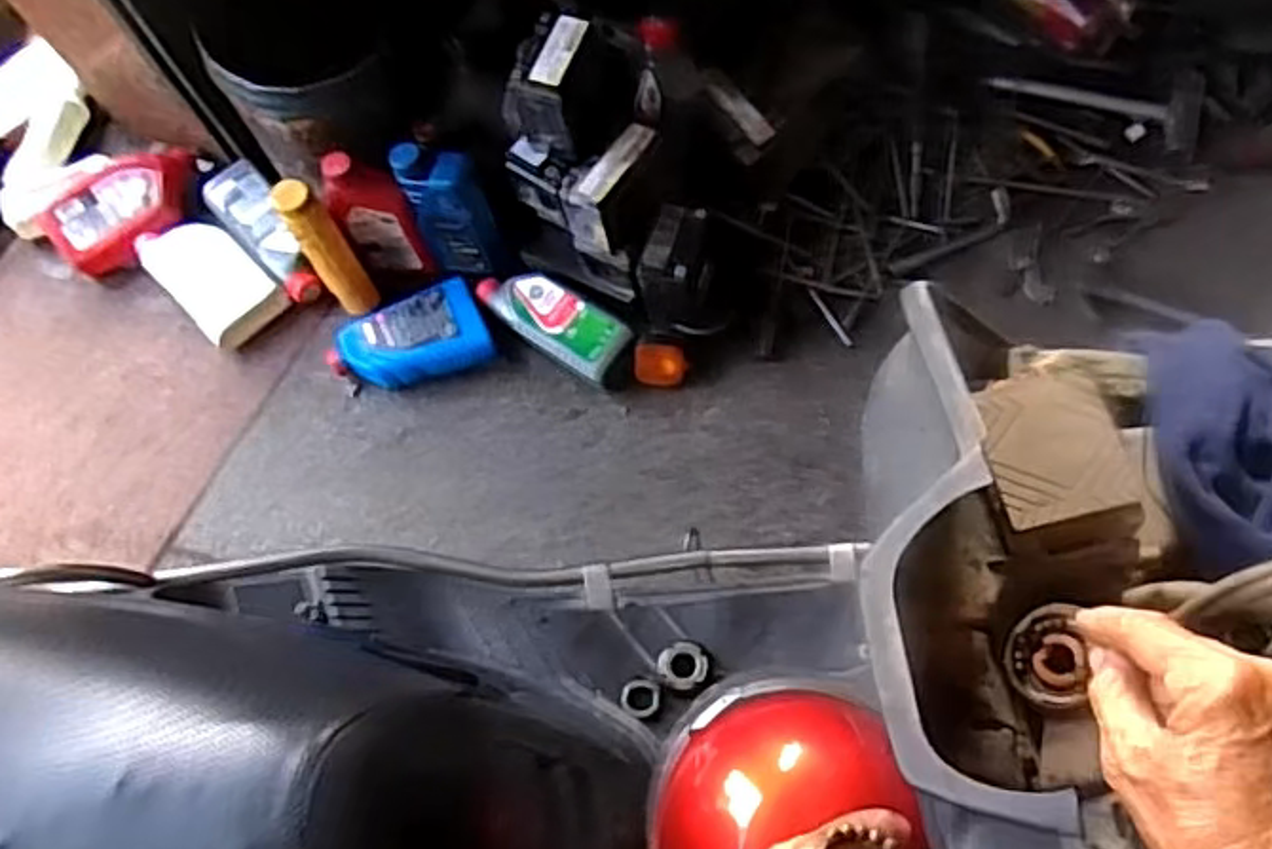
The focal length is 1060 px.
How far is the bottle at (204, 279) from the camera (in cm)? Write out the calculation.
Opposite edges: (145, 236), (246, 346)
Actual size: about 21.0 cm
Apparent size = sqrt((246 - 145)^2 + (346 - 236)^2) = 149 px
Distance from the camera = focal length * actual size / apparent size = 1060 * 21.0 / 149 = 149.4 cm
